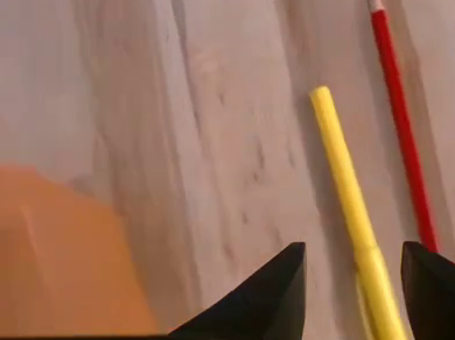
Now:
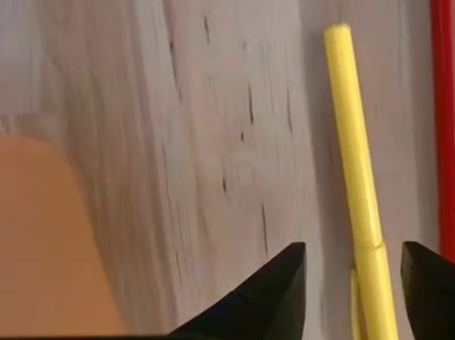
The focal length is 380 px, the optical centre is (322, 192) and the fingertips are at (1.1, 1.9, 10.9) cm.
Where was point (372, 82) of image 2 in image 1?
[350, 125]
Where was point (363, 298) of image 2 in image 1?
[367, 292]
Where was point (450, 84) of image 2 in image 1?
[406, 119]
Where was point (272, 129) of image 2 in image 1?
[278, 170]
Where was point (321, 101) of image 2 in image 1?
[314, 145]
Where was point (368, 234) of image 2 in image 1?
[364, 237]
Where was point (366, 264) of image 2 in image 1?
[366, 262]
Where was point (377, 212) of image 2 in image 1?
[368, 220]
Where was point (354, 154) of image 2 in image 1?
[343, 175]
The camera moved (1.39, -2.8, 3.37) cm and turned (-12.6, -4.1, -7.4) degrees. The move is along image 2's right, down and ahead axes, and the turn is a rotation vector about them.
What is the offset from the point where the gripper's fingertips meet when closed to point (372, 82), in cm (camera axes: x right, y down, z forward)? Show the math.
Match in image 1: (350, 125)
Lens distortion: small
Corrected for the turn = (350, 125) rotated by (12.6, 4.1, 7.4) degrees = (395, 39)
Disparity in y = 39 - 82 = -43 px
Pixels from centre = 39 - 192 = -153 px
Depth = (focal length * move down - pixels from centre * move ahead) / disparity = (380 * (-2.8) - (-153) * 3.37) / (-43) = (-1064 - (-515.61)) / (-43) = -548.39 / (-43) = 12.8 cm
Right of the camera = (x - centre x) * depth / focal length = (372 - 322) * 12.8 / 380 = 1.7 cm
Down from the camera = (y - centre y) * depth / focal length = (82 - 192) * 12.8 / 380 = -3.7 cm
From the fingertips = (right, down, depth) - fingertips = (1.7, -3.7, 12.8) - (1.1, 1.9, 10.9) = (0.6, -5.6, 1.9) cm
Would the fingertips close on that exact spot? no
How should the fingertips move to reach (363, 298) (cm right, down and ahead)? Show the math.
Match in image 1: (367, 292)
Lens distortion: small
Corrected for the turn = (367, 292) rotated by (12.6, 4.1, 7.4) degrees = (385, 213)
Disparity in y = 213 - 298 = -85 px
Pixels from centre = 213 - 192 = 21 px
Depth = (focal length * move down - pixels from centre * move ahead) / disparity = (380 * (-2.8) - 21 * 3.37) / (-85) = (-1064 - 70.77) / (-85) = -1134.77 / (-85) = 13.4 cm
Right of the camera = (x - centre x) * depth / focal length = (363 - 322) * 13.4 / 380 = 1.4 cm
Down from the camera = (y - centre y) * depth / focal length = (298 - 192) * 13.4 / 380 = 3.7 cm
From the fingertips = (right, down, depth) - fingertips = (1.4, 3.7, 13.4) - (1.1, 1.9, 10.9) = (0.3, 1.8, 2.5) cm
Would the fingertips close on that exact spot? no
